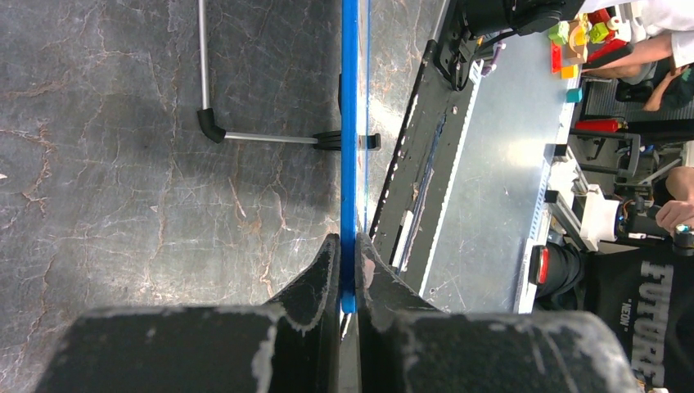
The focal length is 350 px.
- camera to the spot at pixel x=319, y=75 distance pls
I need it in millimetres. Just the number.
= 319
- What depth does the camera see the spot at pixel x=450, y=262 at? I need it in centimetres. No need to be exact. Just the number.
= 51
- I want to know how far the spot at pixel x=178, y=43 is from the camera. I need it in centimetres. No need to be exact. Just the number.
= 23
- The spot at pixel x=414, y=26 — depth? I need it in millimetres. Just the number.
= 410
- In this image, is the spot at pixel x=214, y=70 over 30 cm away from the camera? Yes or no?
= no
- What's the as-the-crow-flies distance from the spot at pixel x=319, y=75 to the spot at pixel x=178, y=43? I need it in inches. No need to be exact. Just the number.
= 5
